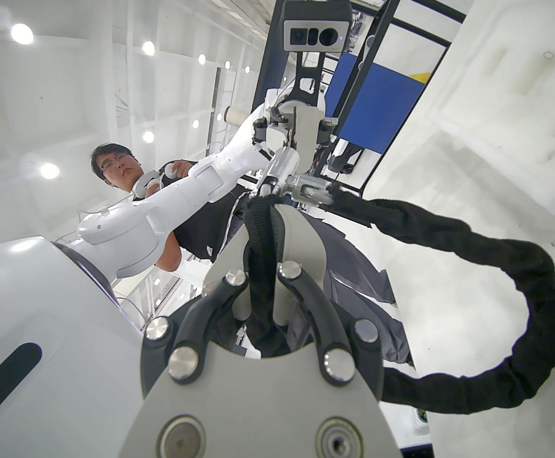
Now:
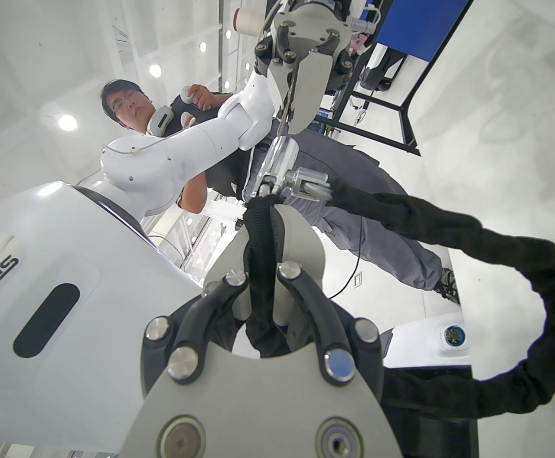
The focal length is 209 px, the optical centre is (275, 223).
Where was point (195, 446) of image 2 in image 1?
on the gripper
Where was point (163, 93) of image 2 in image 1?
[152, 158]
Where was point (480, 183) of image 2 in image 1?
[420, 260]
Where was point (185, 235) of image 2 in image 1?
[149, 297]
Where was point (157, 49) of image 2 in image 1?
[153, 120]
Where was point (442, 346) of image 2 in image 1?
[416, 424]
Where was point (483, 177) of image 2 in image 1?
[422, 255]
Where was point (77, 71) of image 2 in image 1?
[71, 127]
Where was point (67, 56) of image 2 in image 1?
[65, 112]
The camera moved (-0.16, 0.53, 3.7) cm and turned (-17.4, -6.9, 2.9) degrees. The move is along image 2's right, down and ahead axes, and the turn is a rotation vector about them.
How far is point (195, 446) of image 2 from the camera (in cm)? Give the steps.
In image 1: it moves with the camera, so can't triangulate
Depth by eye: about 4.2 cm
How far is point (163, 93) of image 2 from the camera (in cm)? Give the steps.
In image 1: (152, 158)
Lens distortion: too large to triangulate
Depth by eye: about 322.1 cm
